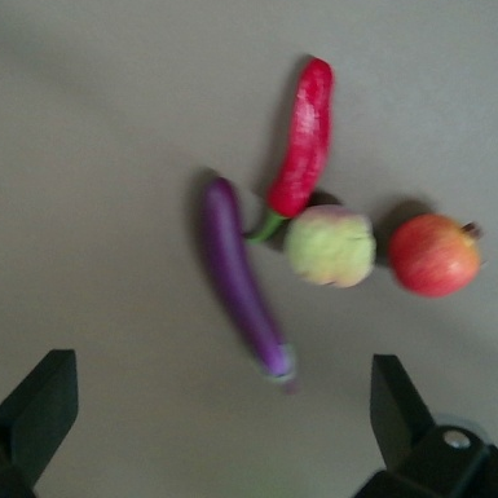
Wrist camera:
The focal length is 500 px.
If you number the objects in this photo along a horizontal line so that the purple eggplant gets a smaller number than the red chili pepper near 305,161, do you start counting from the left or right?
left
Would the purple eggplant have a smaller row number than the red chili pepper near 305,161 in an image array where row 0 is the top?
no
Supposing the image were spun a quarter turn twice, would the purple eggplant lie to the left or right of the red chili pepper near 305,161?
right
